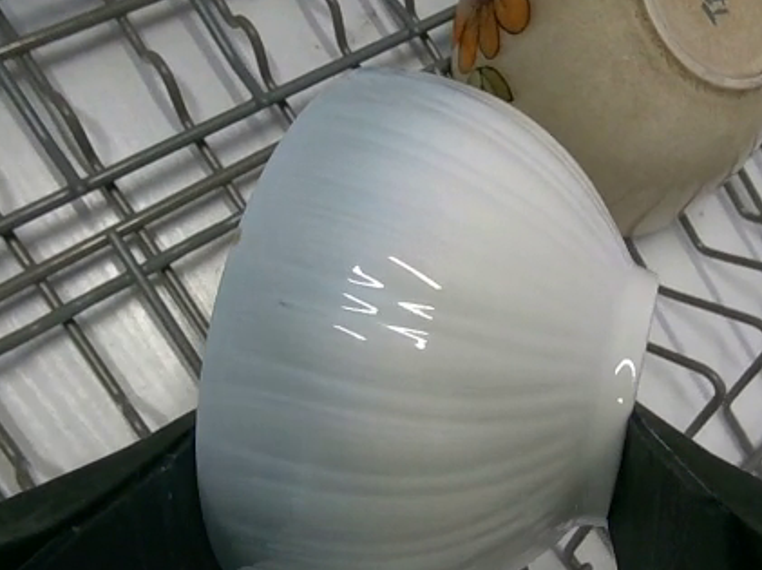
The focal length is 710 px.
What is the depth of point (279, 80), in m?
0.228
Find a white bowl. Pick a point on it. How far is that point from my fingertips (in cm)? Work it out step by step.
Where the fingertips would meet: at (422, 408), depth ≈ 14.9 cm
White bowl: at (431, 313), depth ≈ 10.8 cm
Ahead = object depth - fingertip depth = 10.8 - 14.9 = -4.1 cm
Right of the fingertips ≈ 0.3 cm
Down from the fingertips ≈ -1.9 cm
Straight-line distance = sqrt(ahead^2 + right^2 + down^2) = sqrt((-4.1)^2 + 0.3^2 + (-1.9)^2) = 4.5 cm
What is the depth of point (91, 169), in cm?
20.4
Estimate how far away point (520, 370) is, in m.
0.114
